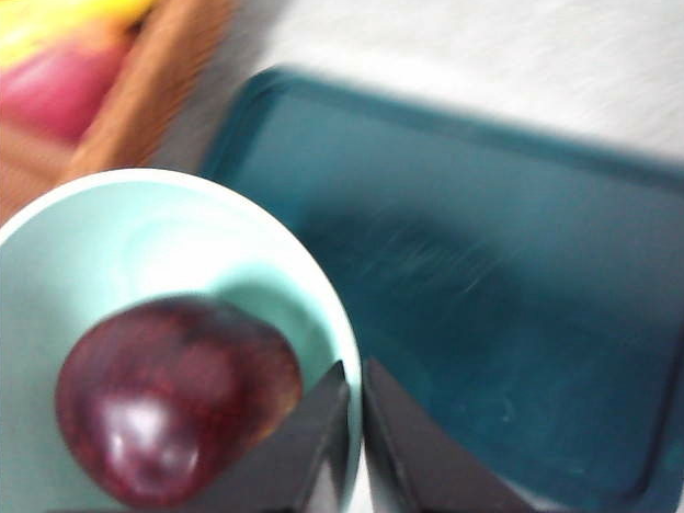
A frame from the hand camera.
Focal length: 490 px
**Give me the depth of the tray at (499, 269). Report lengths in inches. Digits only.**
9.2

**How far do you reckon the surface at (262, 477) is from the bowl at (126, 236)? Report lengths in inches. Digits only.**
3.8

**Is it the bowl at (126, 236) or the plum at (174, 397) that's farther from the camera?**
bowl

